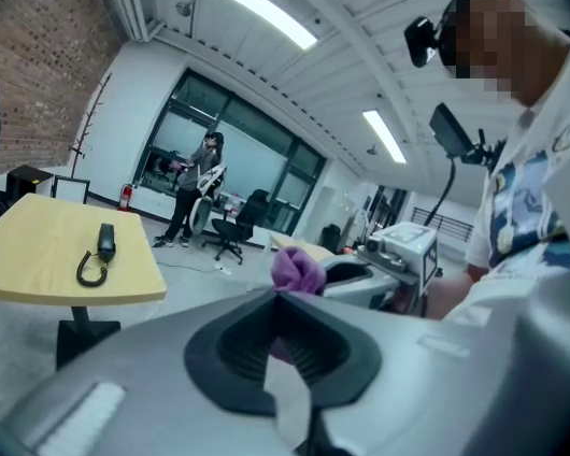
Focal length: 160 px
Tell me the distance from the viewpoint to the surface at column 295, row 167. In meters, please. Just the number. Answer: 3.36
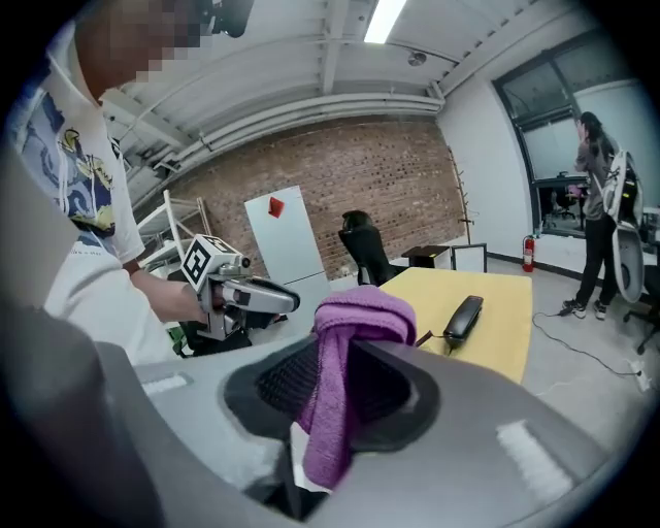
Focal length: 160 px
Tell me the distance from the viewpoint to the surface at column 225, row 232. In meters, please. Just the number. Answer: 1.78
